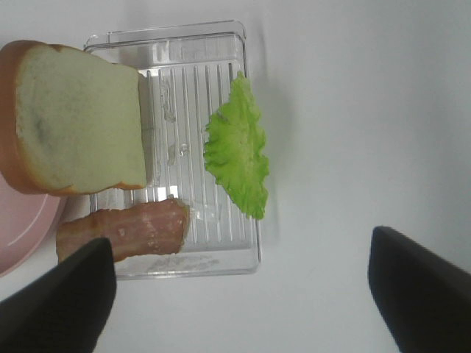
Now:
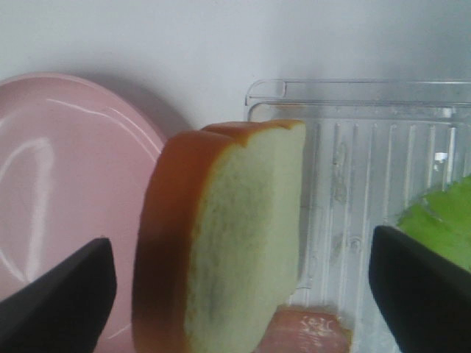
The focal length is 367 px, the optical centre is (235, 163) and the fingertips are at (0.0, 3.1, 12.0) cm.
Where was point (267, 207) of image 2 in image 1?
[91, 102]
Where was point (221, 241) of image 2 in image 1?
[44, 99]
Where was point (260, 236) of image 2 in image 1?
[85, 117]
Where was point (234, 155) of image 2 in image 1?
[48, 52]
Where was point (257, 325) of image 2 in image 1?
[92, 176]
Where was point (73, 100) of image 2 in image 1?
out of view
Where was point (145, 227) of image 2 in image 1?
out of view
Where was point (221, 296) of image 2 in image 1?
[48, 132]
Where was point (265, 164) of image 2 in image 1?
[84, 72]
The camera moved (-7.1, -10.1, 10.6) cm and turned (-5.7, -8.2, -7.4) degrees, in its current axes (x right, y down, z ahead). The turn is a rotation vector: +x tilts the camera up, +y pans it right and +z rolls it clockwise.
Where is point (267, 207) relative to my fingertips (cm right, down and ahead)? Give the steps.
Same point in image 1: (91, 102)
Lens distortion: small
With the camera's turn undone = (91, 102) rotated by (5.7, 8.2, 7.4) degrees = (157, 53)
Parallax in y = 53 - 207 = -154 px
Pixels from centre = 53 - 163 = -110 px
Depth = (focal length * move down - pixels from centre * move ahead) / parallax = (367 * (-10.1) - (-110) * 10.6) / (-154) = (-3706.7 - (-1166)) / (-154) = -2540.7 / (-154) = 16.5 cm
Right of the camera = (x - centre x) * depth / focal length = (267 - 235) * 16.5 / 367 = 1.4 cm
Down from the camera = (y - centre y) * depth / focal length = (207 - 163) * 16.5 / 367 = 2.0 cm
Offset = (right, down, depth) - fingertips = (1.4, 2.0, 16.5) - (0.0, 3.1, 12.0) = (1.4, -1.1, 4.5) cm
Between the fingers? no
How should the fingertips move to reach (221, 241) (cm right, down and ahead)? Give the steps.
Same point in image 1: (44, 99)
Lens distortion: small
With the camera's turn undone = (44, 99) rotated by (5.7, 8.2, 7.4) degrees = (114, 45)
Parallax in y = 45 - 241 = -196 px
Pixels from centre = 45 - 163 = -118 px
Depth = (focal length * move down - pixels from centre * move ahead) / parallax = (367 * (-10.1) - (-118) * 10.6) / (-196) = (-3706.7 - (-1250.8)) / (-196) = -2455.9 / (-196) = 12.5 cm
Right of the camera = (x - centre x) * depth / focal length = (221 - 235) * 12.5 / 367 = -0.5 cm
Down from the camera = (y - centre y) * depth / focal length = (241 - 163) * 12.5 / 367 = 2.7 cm
Offset = (right, down, depth) - fingertips = (-0.5, 2.7, 12.5) - (0.0, 3.1, 12.0) = (-0.5, -0.4, 0.5) cm
Between the fingers? maybe
